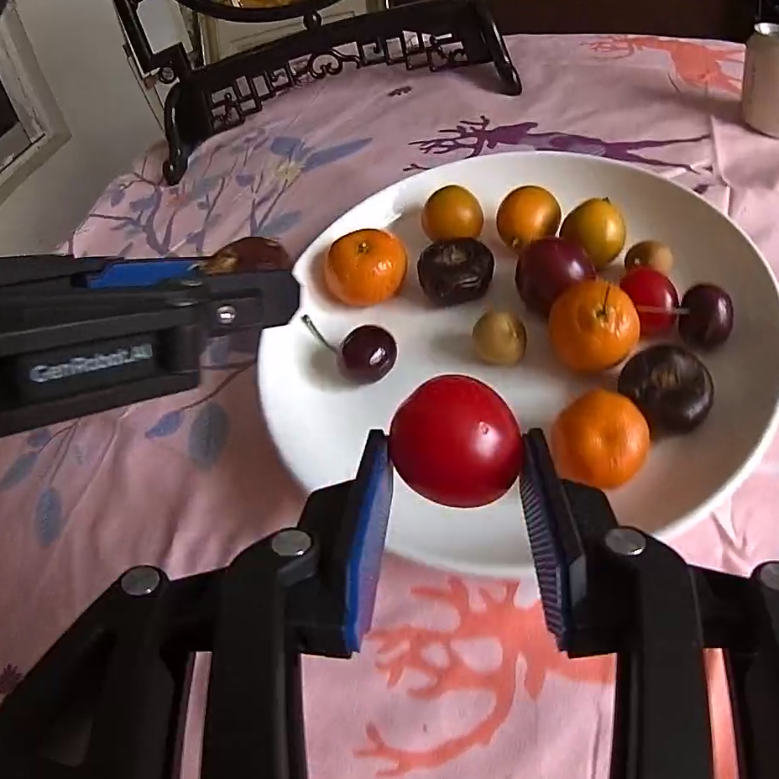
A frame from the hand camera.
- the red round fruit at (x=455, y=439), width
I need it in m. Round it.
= 0.03
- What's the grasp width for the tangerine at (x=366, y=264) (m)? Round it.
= 0.04
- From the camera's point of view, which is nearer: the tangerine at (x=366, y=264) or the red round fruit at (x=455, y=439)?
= red round fruit
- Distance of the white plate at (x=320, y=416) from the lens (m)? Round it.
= 0.23
